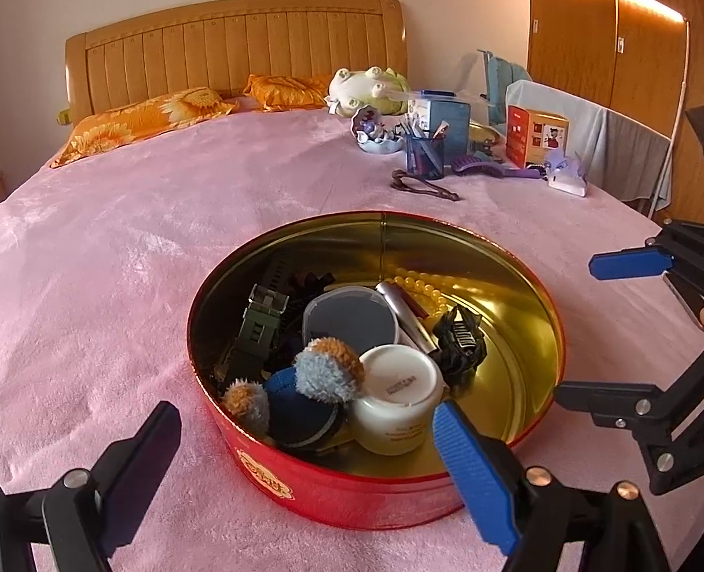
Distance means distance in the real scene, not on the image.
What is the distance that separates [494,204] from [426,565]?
0.594 metres

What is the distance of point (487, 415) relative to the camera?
0.253 metres

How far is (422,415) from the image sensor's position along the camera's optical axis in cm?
19.3

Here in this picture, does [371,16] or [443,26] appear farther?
[443,26]

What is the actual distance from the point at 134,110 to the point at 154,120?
139 mm

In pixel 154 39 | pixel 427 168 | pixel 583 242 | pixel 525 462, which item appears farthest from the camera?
pixel 154 39

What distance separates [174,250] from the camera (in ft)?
1.429

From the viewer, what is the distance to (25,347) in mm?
278

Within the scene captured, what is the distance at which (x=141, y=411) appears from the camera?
9.28 inches

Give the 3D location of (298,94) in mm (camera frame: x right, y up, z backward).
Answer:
(-197, 795, -1307)

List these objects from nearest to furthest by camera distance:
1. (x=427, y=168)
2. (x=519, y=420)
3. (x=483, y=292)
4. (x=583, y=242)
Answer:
(x=519, y=420) → (x=483, y=292) → (x=583, y=242) → (x=427, y=168)

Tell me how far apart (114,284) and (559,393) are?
1.524ft

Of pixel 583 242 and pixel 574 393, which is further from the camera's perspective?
pixel 583 242

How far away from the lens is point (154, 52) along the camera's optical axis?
1257 mm

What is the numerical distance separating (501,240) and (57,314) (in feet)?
2.055

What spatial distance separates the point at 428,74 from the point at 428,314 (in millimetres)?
2033

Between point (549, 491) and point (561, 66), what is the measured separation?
2629 millimetres

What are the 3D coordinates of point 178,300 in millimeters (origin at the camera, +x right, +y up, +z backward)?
(-188, -14, -354)

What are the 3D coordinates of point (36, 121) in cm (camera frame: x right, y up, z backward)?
(-168.1, 97.9, -121.6)

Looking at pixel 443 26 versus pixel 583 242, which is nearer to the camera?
pixel 583 242

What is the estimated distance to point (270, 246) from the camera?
31.3 cm

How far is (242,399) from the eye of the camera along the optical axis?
0.540ft

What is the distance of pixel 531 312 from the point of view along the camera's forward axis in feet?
0.876
